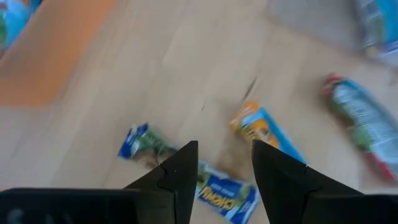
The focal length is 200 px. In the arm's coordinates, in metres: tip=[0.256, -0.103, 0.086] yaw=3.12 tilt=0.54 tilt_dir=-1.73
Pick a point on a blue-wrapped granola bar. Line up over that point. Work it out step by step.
Blue-wrapped granola bar: pixel (214, 189)
Going straight down, the gripper lands at: (203, 150)
Gap right in the image: about 0.008 m
Gap up in the image: about -0.033 m
Image right, in the arm's axes = (cos(yaw), sin(yaw)) = (cos(3.12), sin(3.12)) = (-1.000, 0.022)
Image up, in the arm's axes = (-sin(yaw), cos(yaw)) = (-0.022, -1.000)
Move = gap right * image right + gap up * image up = 0.008 * (-1.000, 0.022) + (-0.033) * (-0.022, -1.000) = (-0.007, 0.033) m
New position = tip + move = (0.256, -0.103) + (-0.007, 0.033) = (0.249, -0.070) m
Length of the move = sqrt((-0.007)^2 + 0.033^2) = 0.034 m
Already lined up (within 0.02 m)? 0.034 >= 0.02, so no
